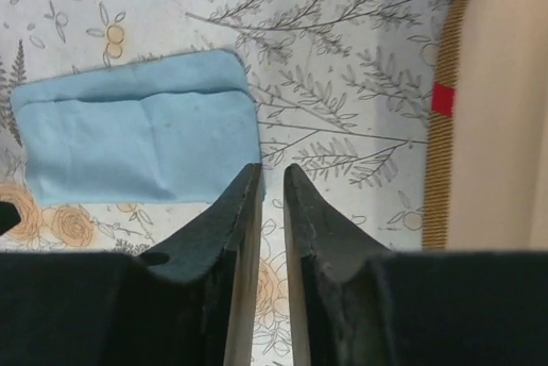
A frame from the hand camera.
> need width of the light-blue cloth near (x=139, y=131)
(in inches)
I'd say 3 inches.
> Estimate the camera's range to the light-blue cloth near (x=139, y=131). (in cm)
Around 24 centimetres.
